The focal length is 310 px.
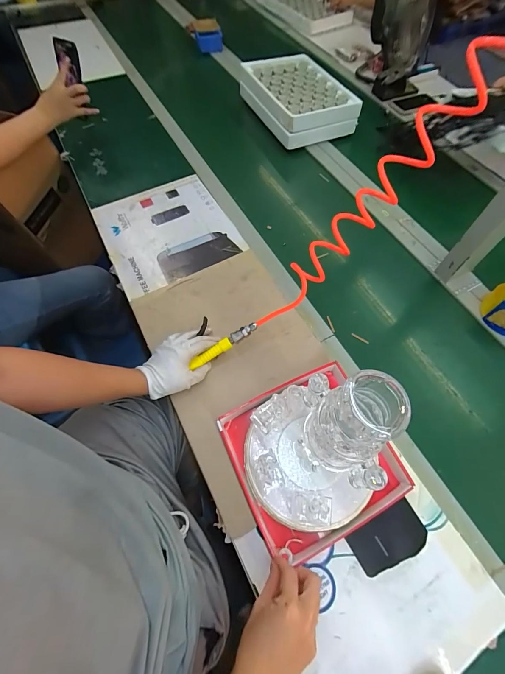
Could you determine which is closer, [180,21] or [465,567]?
[465,567]

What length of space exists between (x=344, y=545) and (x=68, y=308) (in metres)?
0.98

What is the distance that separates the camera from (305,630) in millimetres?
368

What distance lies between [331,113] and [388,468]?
92.6 cm

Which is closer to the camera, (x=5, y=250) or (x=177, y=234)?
(x=177, y=234)

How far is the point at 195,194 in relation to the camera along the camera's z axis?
0.83 m

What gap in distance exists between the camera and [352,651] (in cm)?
44.2

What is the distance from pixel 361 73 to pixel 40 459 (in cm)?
149.1

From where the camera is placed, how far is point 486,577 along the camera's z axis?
18.30 inches

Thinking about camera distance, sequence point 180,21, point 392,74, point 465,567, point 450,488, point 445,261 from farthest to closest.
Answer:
1. point 180,21
2. point 392,74
3. point 445,261
4. point 450,488
5. point 465,567

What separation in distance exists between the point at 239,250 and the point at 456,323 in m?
0.53

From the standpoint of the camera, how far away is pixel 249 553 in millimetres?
495

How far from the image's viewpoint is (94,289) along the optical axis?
3.529 ft

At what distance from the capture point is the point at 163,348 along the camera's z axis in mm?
596

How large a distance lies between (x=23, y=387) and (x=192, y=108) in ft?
4.47

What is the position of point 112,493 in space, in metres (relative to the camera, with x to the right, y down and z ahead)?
(-0.150, 0.167, 0.362)

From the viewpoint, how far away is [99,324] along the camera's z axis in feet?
4.29

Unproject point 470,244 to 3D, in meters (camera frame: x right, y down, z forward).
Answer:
(0.437, -0.189, 0.588)

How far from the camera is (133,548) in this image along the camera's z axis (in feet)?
1.15

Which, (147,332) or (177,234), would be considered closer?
(147,332)

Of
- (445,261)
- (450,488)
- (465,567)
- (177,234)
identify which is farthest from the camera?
(177,234)

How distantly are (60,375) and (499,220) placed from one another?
2.485 ft

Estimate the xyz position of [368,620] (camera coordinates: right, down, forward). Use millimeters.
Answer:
(165, 394, 455)
